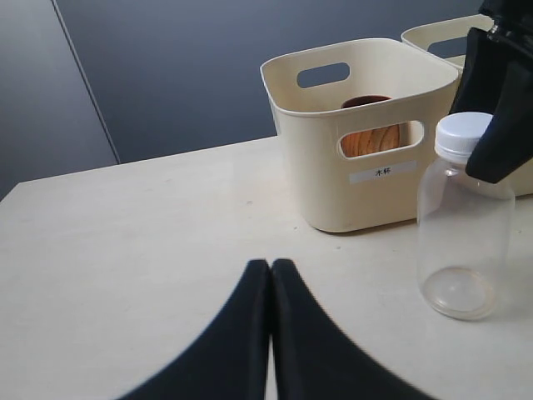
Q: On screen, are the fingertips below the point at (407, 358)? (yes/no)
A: No.
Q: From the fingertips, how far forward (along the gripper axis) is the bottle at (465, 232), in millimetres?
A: 173 mm ahead.
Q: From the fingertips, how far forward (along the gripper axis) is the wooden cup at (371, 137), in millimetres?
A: 389 mm ahead.
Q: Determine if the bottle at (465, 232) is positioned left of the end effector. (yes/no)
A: No.
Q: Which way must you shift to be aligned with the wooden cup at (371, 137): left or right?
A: Pretty sure it's right.
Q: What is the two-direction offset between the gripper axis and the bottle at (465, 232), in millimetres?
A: Go 147 mm right and 71 mm down.
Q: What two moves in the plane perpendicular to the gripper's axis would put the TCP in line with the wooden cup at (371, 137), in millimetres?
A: You'd move 128 mm right and 54 mm down.
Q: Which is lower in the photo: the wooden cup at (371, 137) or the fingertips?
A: In the photo, the fingertips appear lower than the wooden cup at (371, 137).
